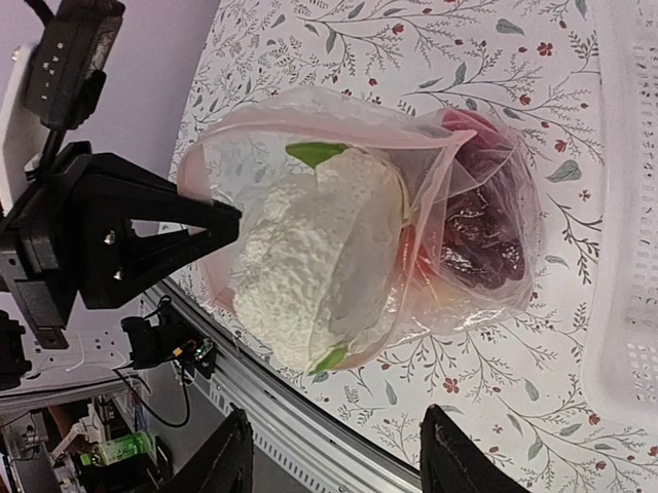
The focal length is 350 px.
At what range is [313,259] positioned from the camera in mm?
127

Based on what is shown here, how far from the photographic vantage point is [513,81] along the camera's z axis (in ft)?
0.929

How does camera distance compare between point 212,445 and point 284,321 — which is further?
point 284,321

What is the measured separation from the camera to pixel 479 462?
61 millimetres

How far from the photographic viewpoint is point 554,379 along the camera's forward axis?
26.4 cm

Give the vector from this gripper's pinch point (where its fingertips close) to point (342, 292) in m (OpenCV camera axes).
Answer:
(0.003, -0.034, 0.038)

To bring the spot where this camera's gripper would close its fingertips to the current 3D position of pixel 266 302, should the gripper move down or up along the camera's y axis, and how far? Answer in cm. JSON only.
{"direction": "up", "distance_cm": 2.9}

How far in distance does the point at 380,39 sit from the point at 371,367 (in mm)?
386

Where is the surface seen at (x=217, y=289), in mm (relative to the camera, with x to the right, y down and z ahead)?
(-64, 25, 191)

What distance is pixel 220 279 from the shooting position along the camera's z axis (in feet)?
0.618

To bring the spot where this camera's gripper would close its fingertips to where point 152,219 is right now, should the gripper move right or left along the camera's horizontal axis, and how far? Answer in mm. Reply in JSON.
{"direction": "left", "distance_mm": 81}

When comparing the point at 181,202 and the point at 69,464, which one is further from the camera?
the point at 69,464

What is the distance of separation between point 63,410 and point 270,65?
5.142 feet

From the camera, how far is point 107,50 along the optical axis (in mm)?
115

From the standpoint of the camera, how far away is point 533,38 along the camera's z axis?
0.265 metres

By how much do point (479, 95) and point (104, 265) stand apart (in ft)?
1.117

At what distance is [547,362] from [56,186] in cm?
37.8

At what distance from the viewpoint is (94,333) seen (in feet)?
1.397

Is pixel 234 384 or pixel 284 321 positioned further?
pixel 234 384

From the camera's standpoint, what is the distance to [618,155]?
0.158 m

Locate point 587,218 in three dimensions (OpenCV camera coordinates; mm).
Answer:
(225, -23, 250)

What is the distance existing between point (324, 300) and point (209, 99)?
57.6 cm

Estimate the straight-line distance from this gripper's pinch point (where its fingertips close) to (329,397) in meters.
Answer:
0.355

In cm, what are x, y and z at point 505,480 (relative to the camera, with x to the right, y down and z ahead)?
(3.5, 4.8, 5.4)

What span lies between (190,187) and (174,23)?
0.661 meters

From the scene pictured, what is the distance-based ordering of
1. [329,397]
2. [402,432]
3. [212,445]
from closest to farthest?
[212,445], [402,432], [329,397]

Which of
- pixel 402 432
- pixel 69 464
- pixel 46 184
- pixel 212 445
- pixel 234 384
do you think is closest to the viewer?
pixel 212 445
